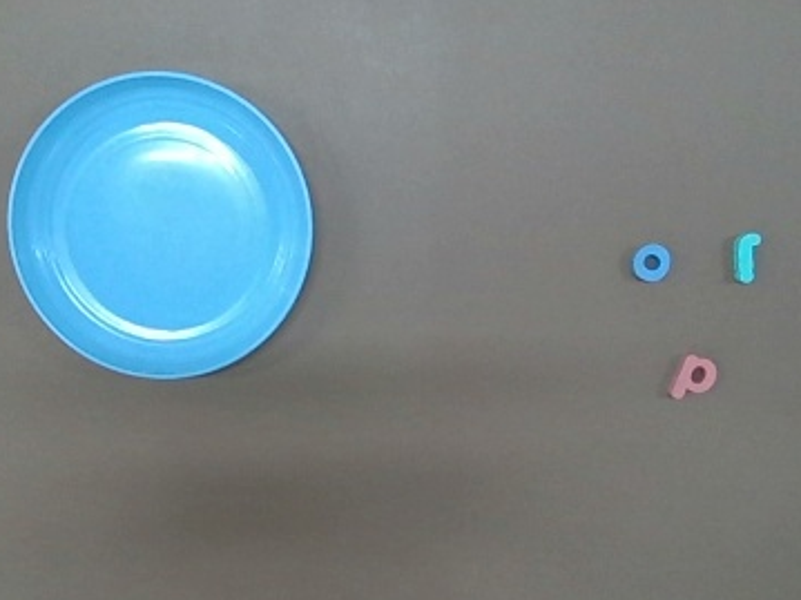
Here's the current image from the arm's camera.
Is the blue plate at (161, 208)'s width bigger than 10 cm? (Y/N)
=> Y
